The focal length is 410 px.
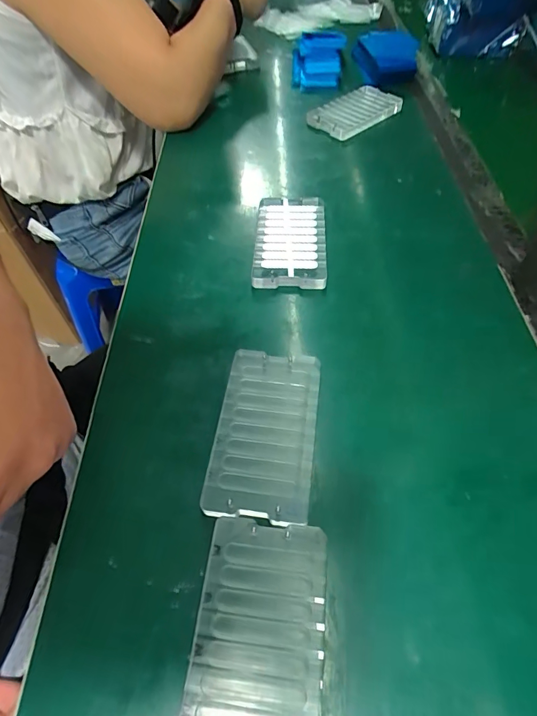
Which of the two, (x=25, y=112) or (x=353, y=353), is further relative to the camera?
(x=25, y=112)

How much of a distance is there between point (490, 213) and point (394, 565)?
0.36 m

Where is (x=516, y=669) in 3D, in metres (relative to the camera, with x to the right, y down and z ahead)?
(0.129, 0.161, 0.212)

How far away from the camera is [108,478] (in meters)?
0.28

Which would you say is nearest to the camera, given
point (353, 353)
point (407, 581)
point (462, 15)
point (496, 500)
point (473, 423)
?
point (407, 581)

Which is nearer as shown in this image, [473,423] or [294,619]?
[294,619]

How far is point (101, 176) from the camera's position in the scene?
631mm

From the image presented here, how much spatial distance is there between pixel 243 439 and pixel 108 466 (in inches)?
3.74

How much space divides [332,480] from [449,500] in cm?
7.5

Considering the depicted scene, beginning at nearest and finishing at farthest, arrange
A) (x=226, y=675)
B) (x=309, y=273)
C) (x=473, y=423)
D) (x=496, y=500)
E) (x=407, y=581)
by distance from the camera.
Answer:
(x=226, y=675)
(x=407, y=581)
(x=496, y=500)
(x=473, y=423)
(x=309, y=273)

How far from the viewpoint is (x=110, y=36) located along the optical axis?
478mm

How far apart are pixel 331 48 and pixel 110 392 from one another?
60.7cm

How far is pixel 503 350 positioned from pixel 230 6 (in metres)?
0.54

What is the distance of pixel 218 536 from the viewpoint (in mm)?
242

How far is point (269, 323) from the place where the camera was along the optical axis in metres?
0.35

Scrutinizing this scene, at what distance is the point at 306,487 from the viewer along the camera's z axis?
0.26 metres

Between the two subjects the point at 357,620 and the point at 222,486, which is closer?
the point at 357,620

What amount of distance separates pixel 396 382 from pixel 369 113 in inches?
16.74

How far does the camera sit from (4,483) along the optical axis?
0.671 feet

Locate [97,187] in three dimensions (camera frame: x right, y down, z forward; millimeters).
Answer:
(-267, -267, 639)

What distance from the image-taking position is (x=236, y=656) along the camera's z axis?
209mm

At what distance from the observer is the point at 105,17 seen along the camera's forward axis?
471mm

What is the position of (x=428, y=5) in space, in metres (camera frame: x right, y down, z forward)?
(0.267, -0.587, 0.680)
